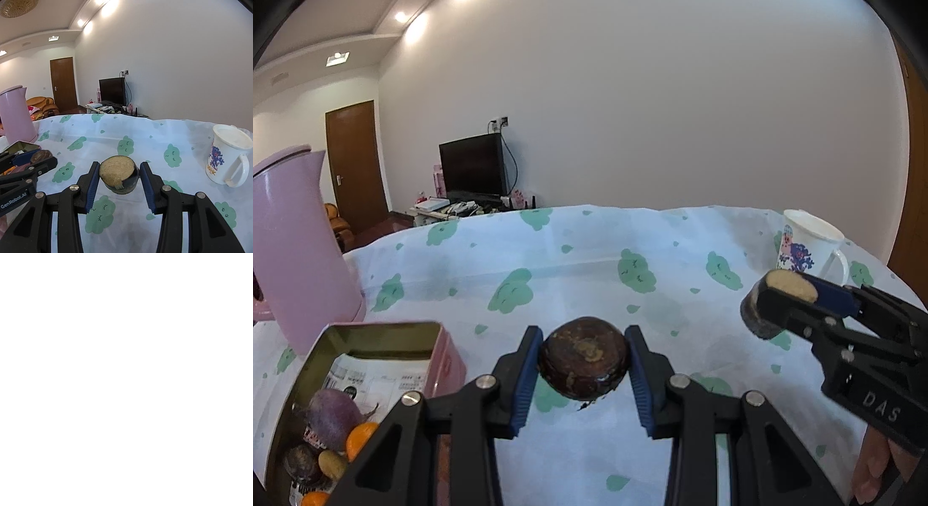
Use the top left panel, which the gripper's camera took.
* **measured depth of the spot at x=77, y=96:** 413.2 centimeters
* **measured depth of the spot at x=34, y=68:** 286.0 centimeters
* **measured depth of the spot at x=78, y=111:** 364.6 centimeters
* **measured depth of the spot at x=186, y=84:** 105.2 centimeters
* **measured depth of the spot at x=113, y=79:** 182.1 centimeters
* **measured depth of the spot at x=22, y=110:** 30.3 centimeters
